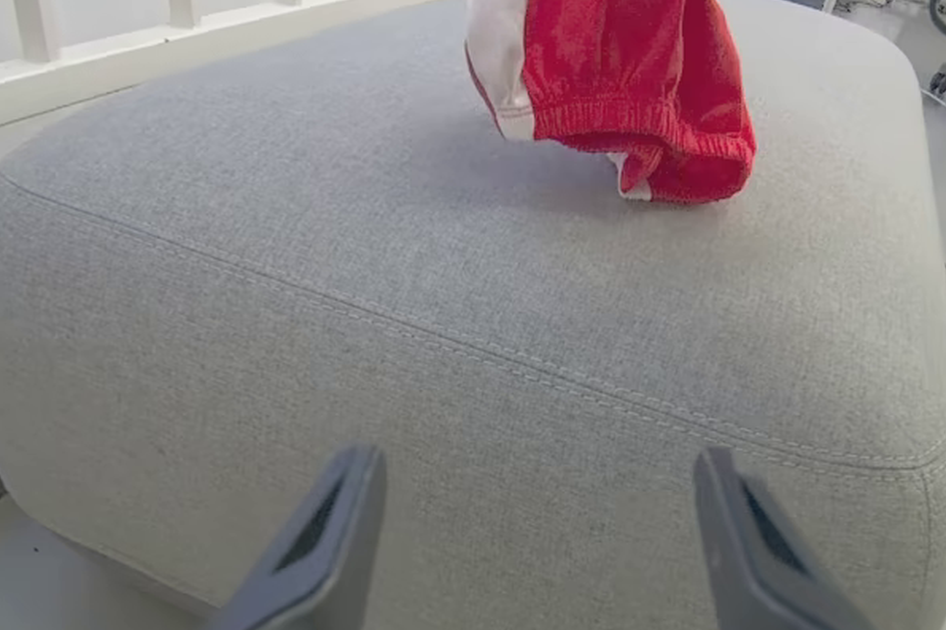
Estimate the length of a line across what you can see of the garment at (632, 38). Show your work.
Real span ~ 11.7 cm
Opposite edges: (466, 32), (731, 43)
Apparent span = sqrt((731 - 466)**2 + (43 - 32)**2) = 265 px
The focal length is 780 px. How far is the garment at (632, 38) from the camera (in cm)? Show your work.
Distance = focal length * real span / apparent span = 780 * 11.7 / 265 = 34.4 cm
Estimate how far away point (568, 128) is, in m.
0.327
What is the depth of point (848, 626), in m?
0.076
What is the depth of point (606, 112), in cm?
32.6
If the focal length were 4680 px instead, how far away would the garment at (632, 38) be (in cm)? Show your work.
Distance = focal length * real span / apparent span = 4680 * 11.7 / 265 = 206.6 cm
